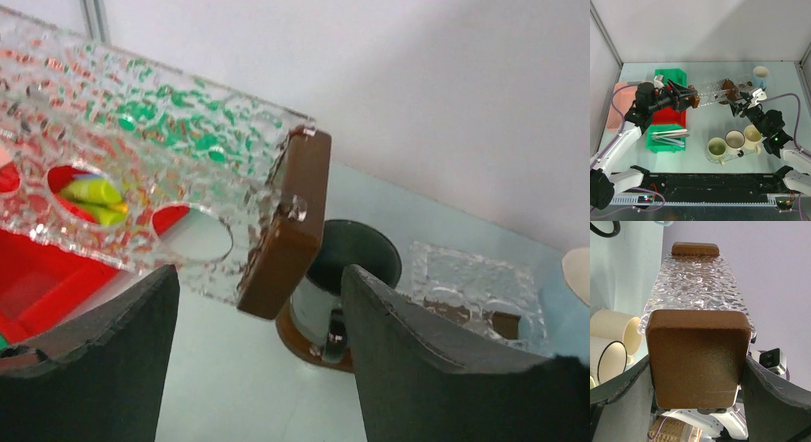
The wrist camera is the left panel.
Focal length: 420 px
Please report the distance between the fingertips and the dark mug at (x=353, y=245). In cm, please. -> About 25.9 cm.
